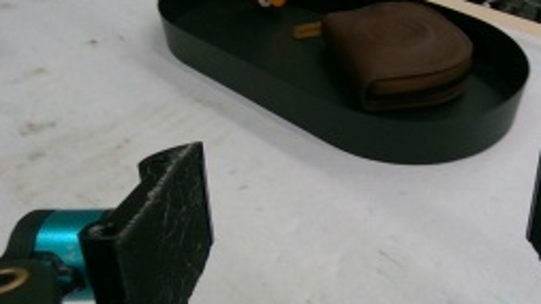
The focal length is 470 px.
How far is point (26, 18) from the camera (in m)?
0.406
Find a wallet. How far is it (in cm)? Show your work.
Pixel: (398, 54)
Edge pixels: (340, 68), (472, 41)
Size in the image = sqrt((472 - 340)^2 + (68 - 41)^2) = 135 px
True size ≈ 8.9 cm
Distance = focal length * true size / size in the image = 470 * 8.9 / 135 = 31.0 cm
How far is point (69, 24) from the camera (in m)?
0.397
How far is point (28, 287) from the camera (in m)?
0.066
